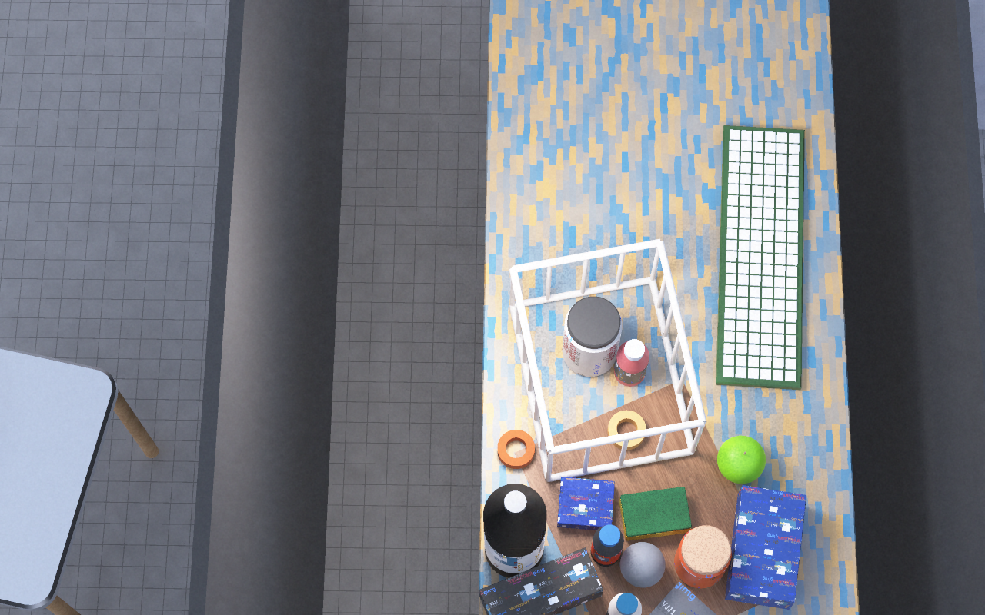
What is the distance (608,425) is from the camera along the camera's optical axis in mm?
2870

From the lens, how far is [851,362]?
11.955ft

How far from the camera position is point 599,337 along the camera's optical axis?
9.055 ft

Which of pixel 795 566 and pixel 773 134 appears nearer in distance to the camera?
pixel 795 566

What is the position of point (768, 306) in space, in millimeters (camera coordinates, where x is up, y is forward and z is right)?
(2, 2914, 428)

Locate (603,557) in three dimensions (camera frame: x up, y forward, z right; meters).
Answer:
(-0.365, 2.740, 0.162)

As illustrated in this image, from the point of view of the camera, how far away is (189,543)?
145.49 inches

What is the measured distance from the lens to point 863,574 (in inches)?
137.47

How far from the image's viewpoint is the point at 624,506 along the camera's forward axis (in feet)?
9.16

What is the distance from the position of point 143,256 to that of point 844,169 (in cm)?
144.3

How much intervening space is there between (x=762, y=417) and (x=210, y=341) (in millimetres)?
940

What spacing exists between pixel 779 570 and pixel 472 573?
1053mm

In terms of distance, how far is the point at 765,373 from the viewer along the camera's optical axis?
2.88 metres

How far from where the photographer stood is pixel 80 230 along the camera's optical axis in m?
3.91

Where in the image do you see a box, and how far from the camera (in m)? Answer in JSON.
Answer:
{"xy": [766, 547], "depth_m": 2.745}

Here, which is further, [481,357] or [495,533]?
[481,357]

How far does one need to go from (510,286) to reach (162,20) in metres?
1.56

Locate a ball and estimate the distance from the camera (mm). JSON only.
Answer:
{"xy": [642, 564], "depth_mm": 2732}

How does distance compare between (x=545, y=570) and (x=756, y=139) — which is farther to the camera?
(x=756, y=139)
